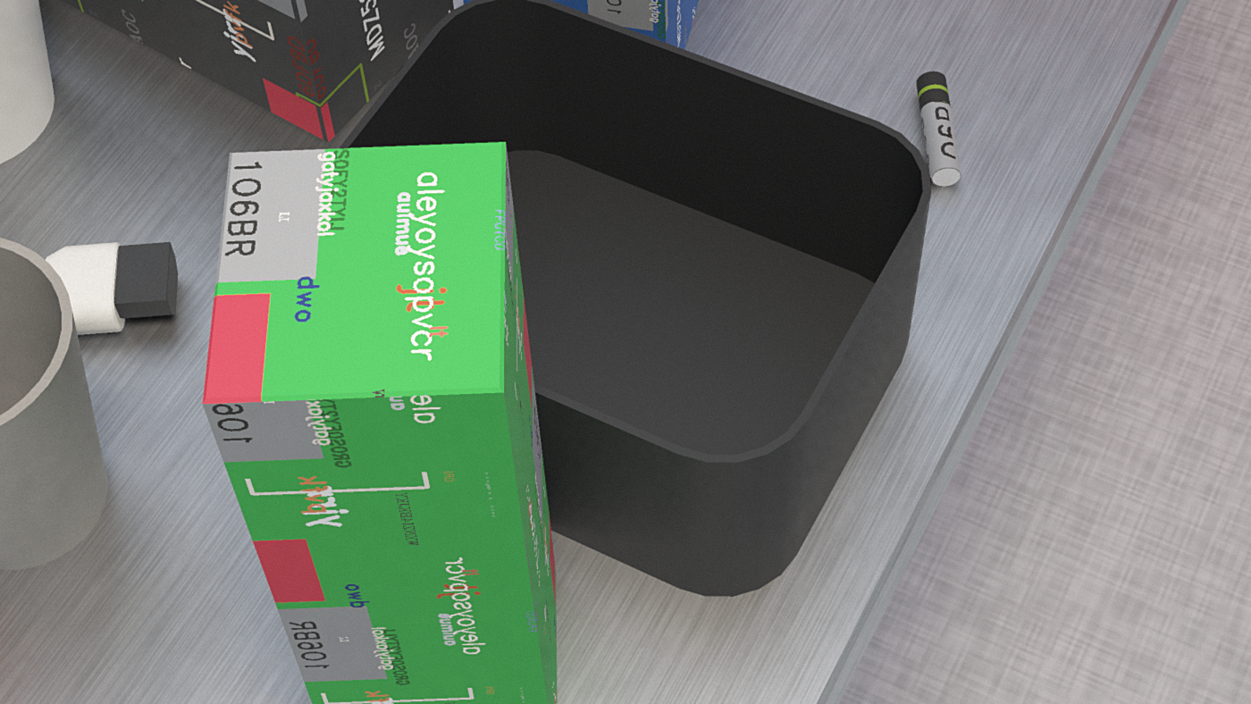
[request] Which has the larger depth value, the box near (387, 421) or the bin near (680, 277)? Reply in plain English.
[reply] It would be the bin.
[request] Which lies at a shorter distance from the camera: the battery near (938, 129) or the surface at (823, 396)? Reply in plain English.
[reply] Should be the surface at (823, 396).
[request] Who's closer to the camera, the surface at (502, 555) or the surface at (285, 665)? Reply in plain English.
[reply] The surface at (502, 555), it seems.
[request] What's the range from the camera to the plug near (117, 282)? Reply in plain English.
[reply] 65.6cm, roughly.
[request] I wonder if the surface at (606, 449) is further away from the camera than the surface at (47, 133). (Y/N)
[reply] N
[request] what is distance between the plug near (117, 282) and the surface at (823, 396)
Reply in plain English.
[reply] Somewhere around 24.5cm.
